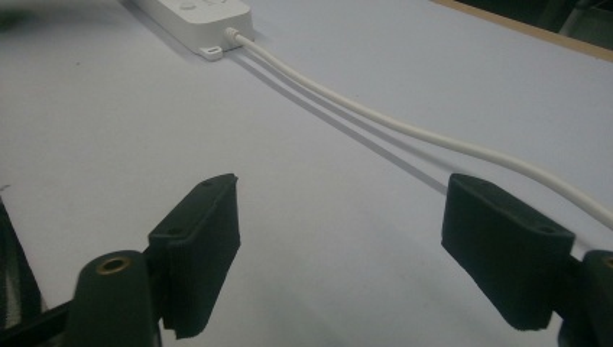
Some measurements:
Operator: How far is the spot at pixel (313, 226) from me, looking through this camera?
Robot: 17.7 cm or so.
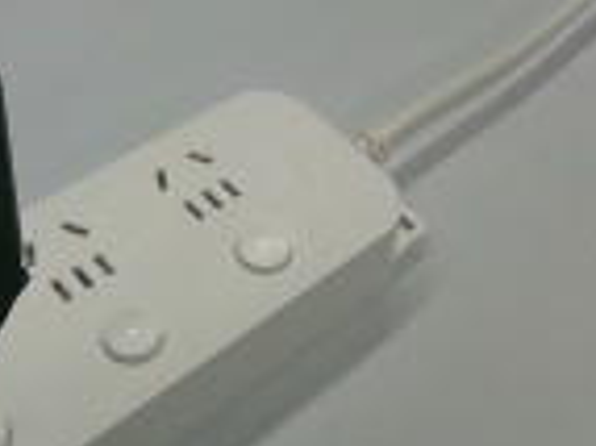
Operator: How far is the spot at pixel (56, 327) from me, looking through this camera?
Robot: 22.4 cm or so.
